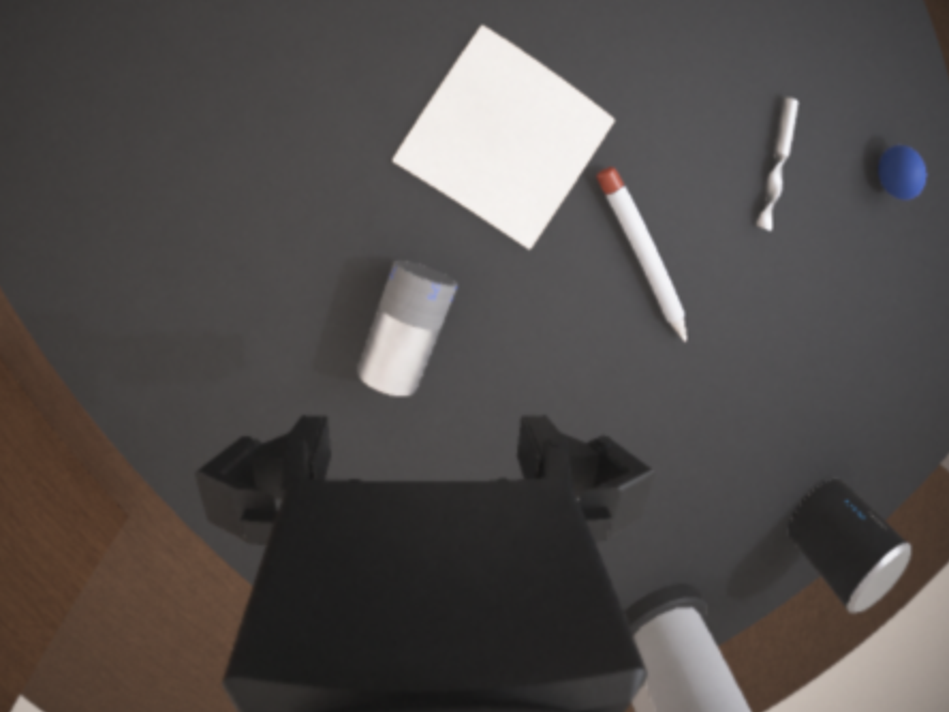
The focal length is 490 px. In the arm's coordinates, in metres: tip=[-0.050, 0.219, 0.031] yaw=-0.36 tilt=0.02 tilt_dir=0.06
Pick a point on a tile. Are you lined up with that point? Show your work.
Tile: at (505, 137)
Going straight down, the gripper lands at: (418, 347)
Error right in the image: about 0.044 m
Error up in the image: about 0.101 m
Image right, in the arm's axes = (cos(yaw), sin(yaw)) = (cos(-0.36), sin(-0.36)) = (0.936, -0.352)
Image up, in the arm's axes = (-sin(yaw), cos(yaw)) = (0.352, 0.936)
Move = error right * image right + error up * image up = 0.044 * (0.936, -0.352) + 0.101 * (0.352, 0.936) = (0.077, 0.079) m
Target = tip + move = (-0.050, 0.219) + (0.077, 0.079) = (0.027, 0.298) m
Length of the move = sqrt(0.077^2 + 0.079^2) = 0.110 m
Lined up (within 0.02 m)? 0.110 >= 0.02, so no
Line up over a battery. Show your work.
Battery: at (405, 328)
Going straight down, the gripper lands at: (418, 347)
Error right in the image: about -0.006 m
Error up in the image: about 0.011 m
Image right, in the arm's axes = (cos(yaw), sin(yaw)) = (cos(-0.36), sin(-0.36)) = (0.936, -0.352)
Image up, in the arm's axes = (-sin(yaw), cos(yaw)) = (0.352, 0.936)
Move = error right * image right + error up * image up = -0.006 * (0.936, -0.352) + 0.011 * (0.352, 0.936) = (-0.002, 0.012) m
Target = tip + move = (-0.050, 0.219) + (-0.002, 0.012) = (-0.052, 0.231) m
Length of the move = sqrt((-0.002)^2 + 0.012^2) = 0.012 m
Lined up to begin with (within 0.02 m)? 0.012 < 0.02, so yes
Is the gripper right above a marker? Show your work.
Marker: at (642, 246)
Going straight down, the gripper lands at: (418, 347)
Error right in the image: about 0.121 m
Error up in the image: about 0.049 m
Image right, in the arm's axes = (cos(yaw), sin(yaw)) = (cos(-0.36), sin(-0.36)) = (0.936, -0.352)
Image up, in the arm's axes = (-sin(yaw), cos(yaw)) = (0.352, 0.936)
Move = error right * image right + error up * image up = 0.121 * (0.936, -0.352) + 0.049 * (0.352, 0.936) = (0.131, 0.003) m
Target = tip + move = (-0.050, 0.219) + (0.131, 0.003) = (0.081, 0.222) m
Length of the move = sqrt(0.131^2 + 0.003^2) = 0.131 m
Lined up (within 0.02 m)? 0.131 >= 0.02, so no
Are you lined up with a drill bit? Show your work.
Drill bit: at (779, 159)
Going straight down, the gripper lands at: (418, 347)
Error right in the image: about 0.218 m
Error up in the image: about 0.109 m
Image right, in the arm's axes = (cos(yaw), sin(yaw)) = (cos(-0.36), sin(-0.36)) = (0.936, -0.352)
Image up, in the arm's axes = (-sin(yaw), cos(yaw)) = (0.352, 0.936)
Move = error right * image right + error up * image up = 0.218 * (0.936, -0.352) + 0.109 * (0.352, 0.936) = (0.242, 0.025) m
Target = tip + move = (-0.050, 0.219) + (0.242, 0.025) = (0.192, 0.244) m
Length of the move = sqrt(0.242^2 + 0.025^2) = 0.243 m
Lined up (within 0.02 m)? 0.243 >= 0.02, so no
